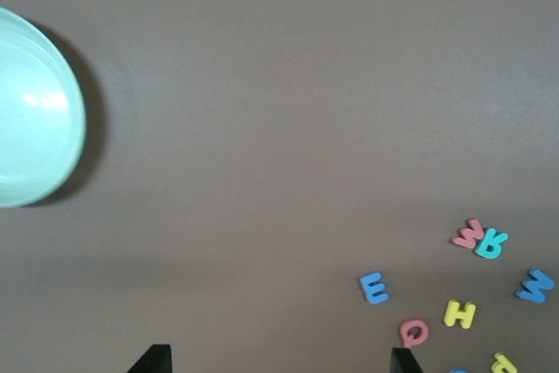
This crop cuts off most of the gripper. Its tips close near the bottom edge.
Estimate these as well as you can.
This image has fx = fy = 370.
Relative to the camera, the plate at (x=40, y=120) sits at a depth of 39.4 centimeters.
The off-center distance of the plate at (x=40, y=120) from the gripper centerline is 27.3 centimeters to the left.
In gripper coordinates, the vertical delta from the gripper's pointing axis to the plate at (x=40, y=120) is 15.3 centimeters up.
